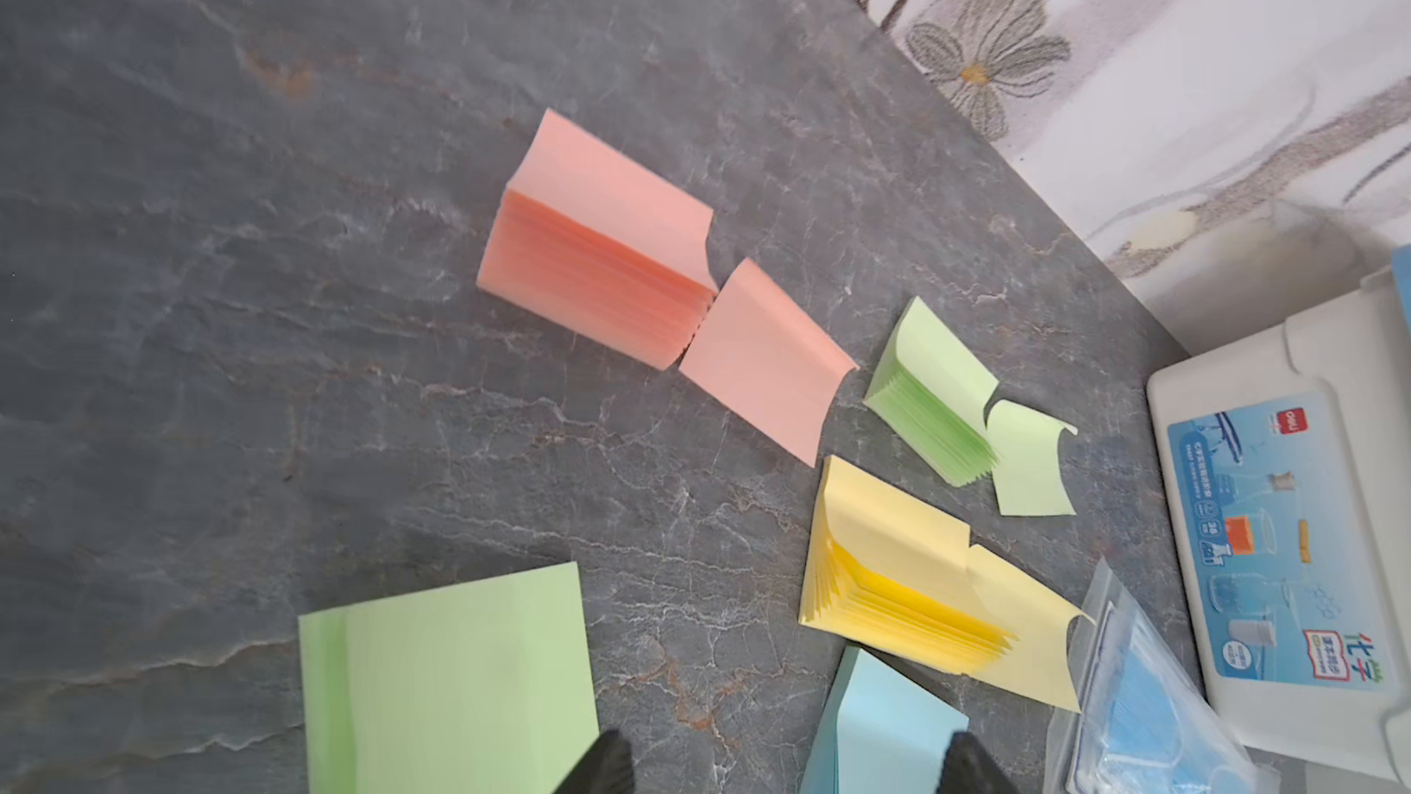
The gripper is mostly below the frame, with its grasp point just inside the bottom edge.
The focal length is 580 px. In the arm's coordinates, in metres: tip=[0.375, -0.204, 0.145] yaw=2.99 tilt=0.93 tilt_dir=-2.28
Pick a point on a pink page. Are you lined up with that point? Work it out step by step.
Pink page: at (760, 360)
Spot straight below the gripper: (564, 689)
Gap right in the picture ≈ 0.074 m
Gap up in the picture ≈ 0.126 m
Picture right, in the arm's axes = (cos(yaw), sin(yaw)) = (cos(2.99), sin(2.99)) = (-0.989, 0.151)
Picture up, in the arm's axes = (-sin(yaw), cos(yaw)) = (-0.151, -0.989)
Move = gap right * picture right + gap up * picture up = 0.074 * (-0.989, 0.151) + 0.126 * (-0.151, -0.989) = (-0.092, -0.113) m
Target = tip + move = (0.375, -0.204) + (-0.092, -0.113) = (0.283, -0.317) m
Distance to move = sqrt((-0.092)^2 + (-0.113)^2) = 0.146 m
Lined up (within 0.02 m)? 0.146 >= 0.02, so no
